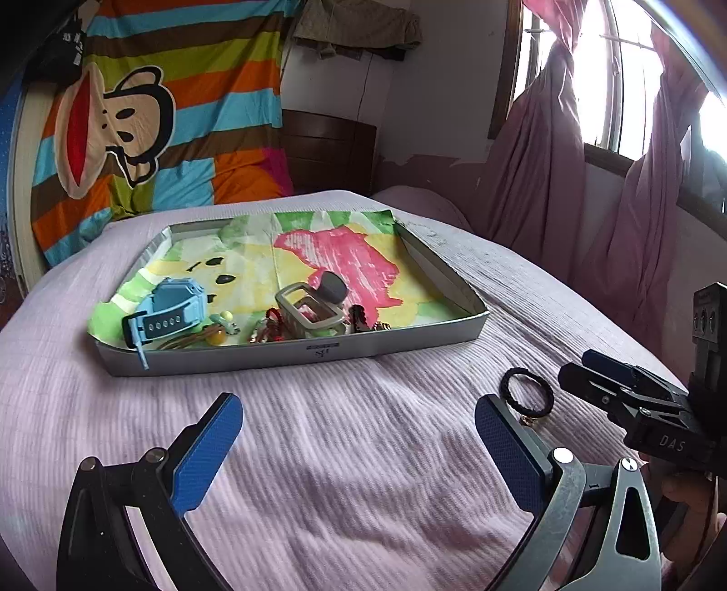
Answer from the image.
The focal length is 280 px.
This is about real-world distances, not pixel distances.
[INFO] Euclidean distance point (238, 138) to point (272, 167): 23.8 cm
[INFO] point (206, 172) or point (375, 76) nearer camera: point (206, 172)
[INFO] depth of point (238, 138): 105.4 cm
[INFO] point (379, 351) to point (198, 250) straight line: 27.4 cm
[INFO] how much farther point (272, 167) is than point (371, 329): 95.9 cm
